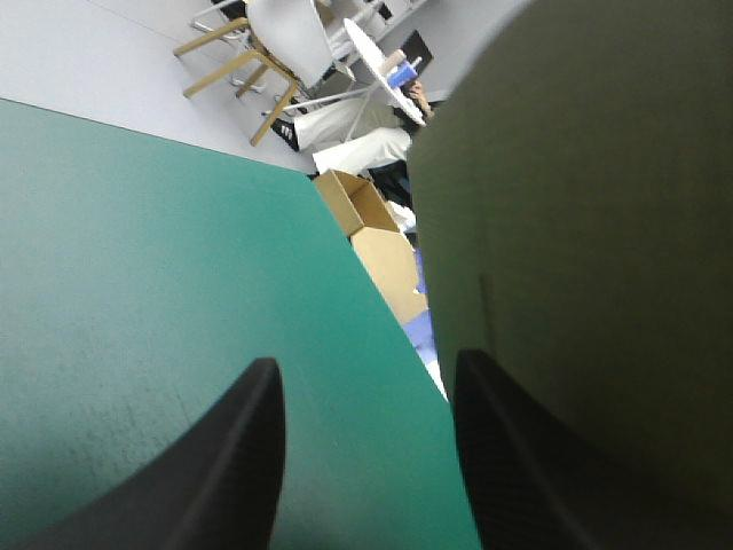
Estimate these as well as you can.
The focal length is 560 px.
[request] Estimate the distance between the camera and the spot at pixel (553, 503).
[reply] 2.6 in.
[request] Estimate the distance between the camera and the spot at pixel (249, 486).
[reply] 3.5 in.
[request] Estimate the distance between the camera and the spot at pixel (297, 156).
[reply] 113.7 in.
[request] Estimate the distance between the camera and the spot at pixel (320, 269).
[reply] 31.3 in.
[request] Estimate the distance between the camera and the spot at pixel (269, 173).
[reply] 33.6 in.
[request] Estimate the distance between the camera and the spot at pixel (249, 84).
[reply] 104.9 in.
[request] What's the distance from my viewpoint to the spot at pixel (459, 41)?
[reply] 158.6 in.
[request] Measure how far the spot at pixel (553, 503) and the spot at pixel (320, 269) are from each other.
[reply] 28.9 in.
